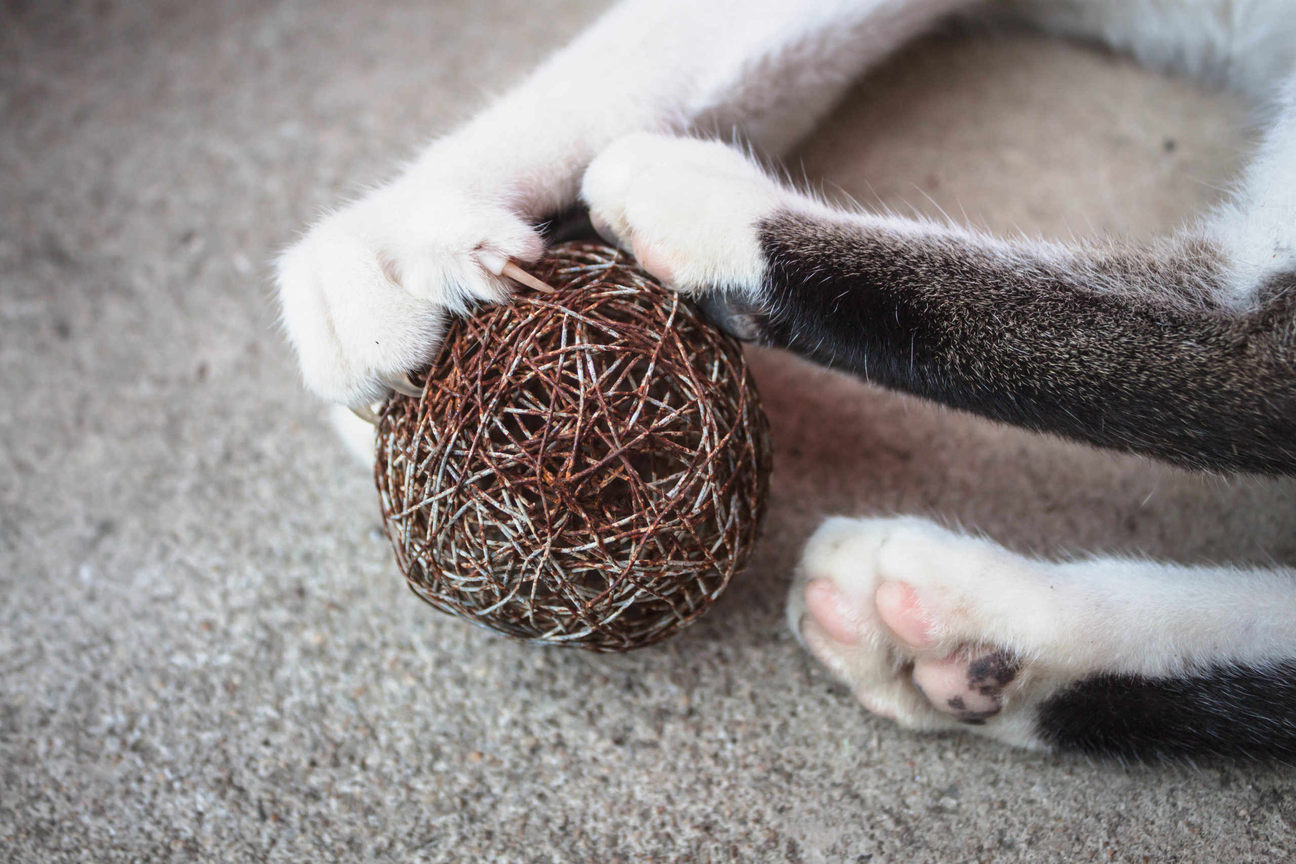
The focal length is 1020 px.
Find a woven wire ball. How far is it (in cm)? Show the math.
Position in the image: (577, 461)
Edge pixels: (429, 601), (717, 329)
Apparent span = √((717 − 429)² + (601 − 329)²) = 396 px
Physical span ≈ 7.3 cm
Depth = focal length × physical span / apparent span = 1020 × 7.3 / 396 = 18.8 cm
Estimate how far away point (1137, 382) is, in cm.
19.3
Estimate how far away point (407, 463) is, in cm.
19.1
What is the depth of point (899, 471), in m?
0.263
